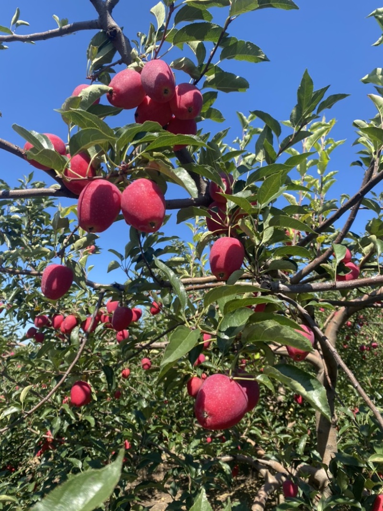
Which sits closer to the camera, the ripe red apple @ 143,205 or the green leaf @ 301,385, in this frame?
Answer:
The green leaf is nearer the lens.
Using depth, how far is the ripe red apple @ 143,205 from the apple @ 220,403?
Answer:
About 220 mm apart.
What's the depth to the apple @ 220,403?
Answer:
Somewhere near 404 mm.
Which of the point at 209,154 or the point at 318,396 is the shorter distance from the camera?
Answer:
The point at 318,396 is in front.
